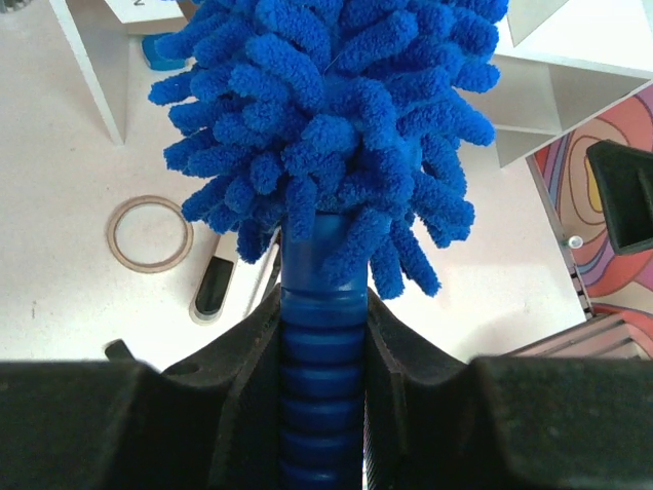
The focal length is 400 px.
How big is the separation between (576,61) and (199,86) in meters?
0.427

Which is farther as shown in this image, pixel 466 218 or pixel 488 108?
pixel 488 108

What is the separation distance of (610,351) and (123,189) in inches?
29.33

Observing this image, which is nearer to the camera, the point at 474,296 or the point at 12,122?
the point at 12,122

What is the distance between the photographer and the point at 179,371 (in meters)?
0.073

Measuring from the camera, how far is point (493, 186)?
0.640 m

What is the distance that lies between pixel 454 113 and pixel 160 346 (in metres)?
0.439

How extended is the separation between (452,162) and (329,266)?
4.3 centimetres

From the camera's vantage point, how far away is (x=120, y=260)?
45.2 cm

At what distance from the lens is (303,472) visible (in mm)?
103

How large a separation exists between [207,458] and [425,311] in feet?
1.731

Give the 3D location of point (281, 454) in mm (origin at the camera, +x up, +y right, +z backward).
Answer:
(-56, -12, -107)

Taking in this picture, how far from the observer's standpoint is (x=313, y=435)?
4.05 inches

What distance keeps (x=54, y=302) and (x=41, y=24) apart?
345 mm

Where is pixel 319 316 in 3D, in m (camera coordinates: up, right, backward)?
(-0.018, -0.002, -0.103)

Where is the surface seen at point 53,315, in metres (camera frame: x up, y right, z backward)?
(-0.076, -0.291, -0.426)

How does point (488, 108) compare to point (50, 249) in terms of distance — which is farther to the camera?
point (488, 108)

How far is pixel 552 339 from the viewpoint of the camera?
60.6 centimetres

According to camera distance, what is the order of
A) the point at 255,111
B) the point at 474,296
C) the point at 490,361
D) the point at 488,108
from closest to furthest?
1. the point at 490,361
2. the point at 255,111
3. the point at 488,108
4. the point at 474,296

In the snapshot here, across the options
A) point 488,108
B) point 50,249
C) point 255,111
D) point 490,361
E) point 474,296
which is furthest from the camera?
point 474,296

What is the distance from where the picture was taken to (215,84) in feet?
0.321

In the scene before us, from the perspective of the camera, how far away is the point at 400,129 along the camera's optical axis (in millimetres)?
95

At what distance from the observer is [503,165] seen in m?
0.649
